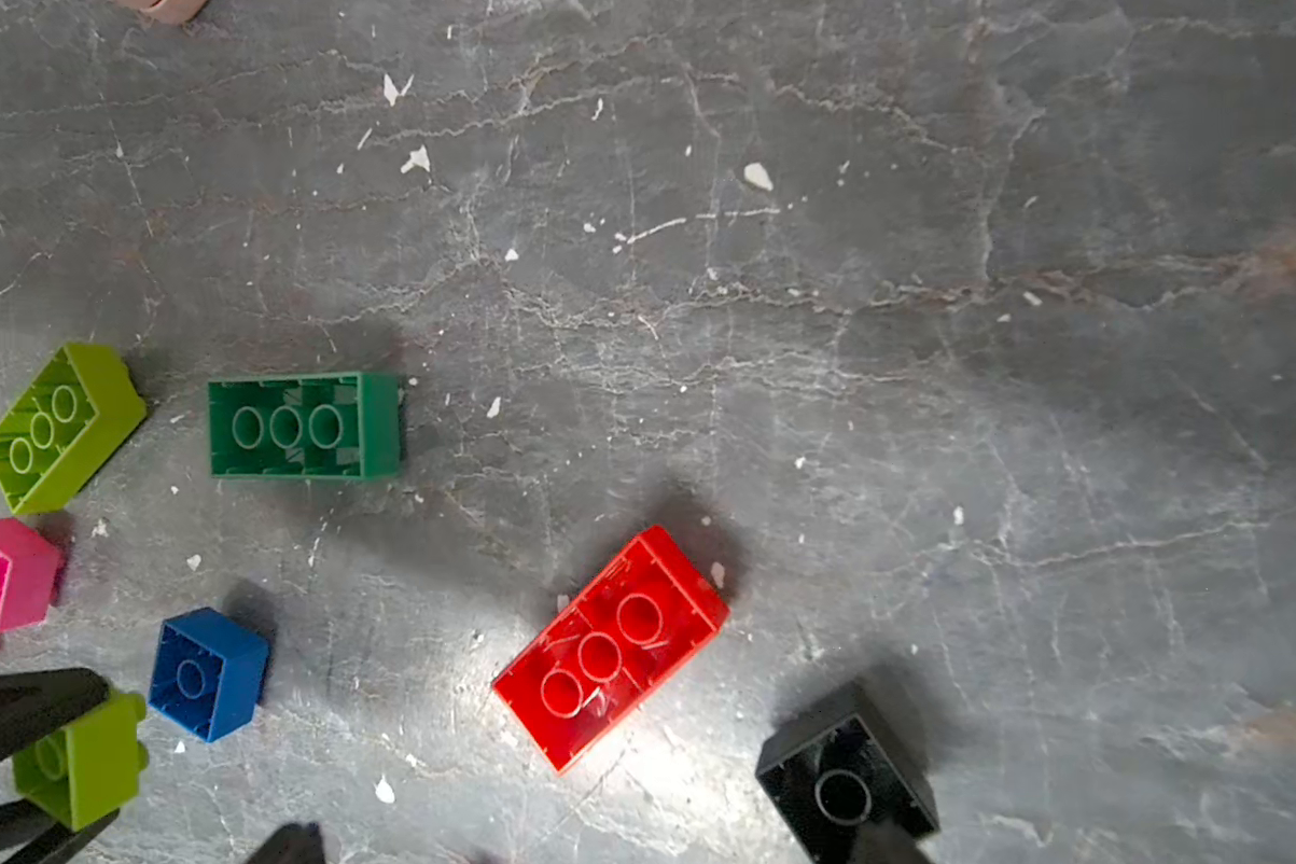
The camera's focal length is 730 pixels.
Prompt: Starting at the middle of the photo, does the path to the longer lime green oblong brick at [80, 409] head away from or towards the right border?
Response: Away from

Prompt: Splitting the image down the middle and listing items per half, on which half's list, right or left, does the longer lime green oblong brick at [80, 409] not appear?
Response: Right

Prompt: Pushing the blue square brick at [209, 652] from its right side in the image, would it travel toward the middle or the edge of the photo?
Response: The edge

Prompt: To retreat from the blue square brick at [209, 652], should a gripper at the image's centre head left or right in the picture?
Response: Right

